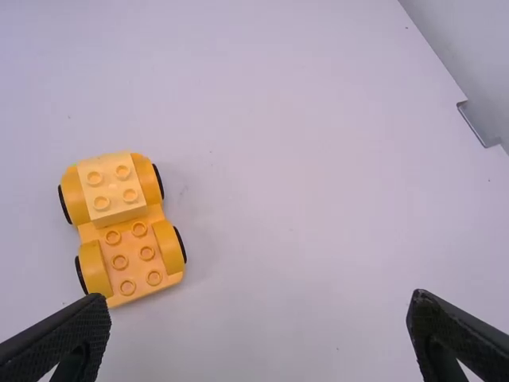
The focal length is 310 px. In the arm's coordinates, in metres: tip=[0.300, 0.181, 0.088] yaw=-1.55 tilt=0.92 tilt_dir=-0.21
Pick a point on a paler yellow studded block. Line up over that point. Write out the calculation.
Paler yellow studded block: at (112, 190)
Going straight down, the gripper lands at: (203, 325)
Error right in the picture ≈ -0.063 m
Error up in the picture ≈ 0.071 m
Picture right, in the arm's axes = (cos(yaw), sin(yaw)) = (cos(-1.55), sin(-1.55)) = (0.021, -1.000)
Picture up, in the arm's axes = (-sin(yaw), cos(yaw)) = (1.000, 0.021)
Move = error right · picture right + error up · picture up = -0.063 · (0.021, -1.000) + 0.071 · (1.000, 0.021) = (0.070, 0.064) m
Goal = tip + move = (0.300, 0.181) + (0.070, 0.064) = (0.370, 0.245) m
Length of the move = √(0.070² + 0.064²) = 0.095 m
Lined up already (within 0.02 m)? 0.095 ≥ 0.02, so no
